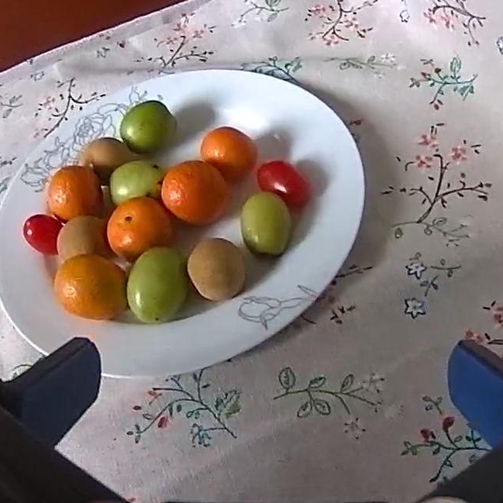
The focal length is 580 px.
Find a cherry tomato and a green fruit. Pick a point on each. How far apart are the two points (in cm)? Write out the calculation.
Cherry tomato: at (274, 177), depth ≈ 28.5 cm
Green fruit: at (158, 275), depth ≈ 25.2 cm
Gap in the image plane ≈ 6.9 cm
Depth gap = 28.5 - 25.2 = 3.3 cm
Total distance = √(gap in the image plane² + depth gap²) = √(6.9² + 3.3²) = 7.6 cm
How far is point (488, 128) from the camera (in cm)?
30.8
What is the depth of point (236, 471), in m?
0.217
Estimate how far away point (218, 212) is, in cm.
28.6
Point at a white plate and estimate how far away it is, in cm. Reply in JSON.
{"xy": [287, 121], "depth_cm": 32.7}
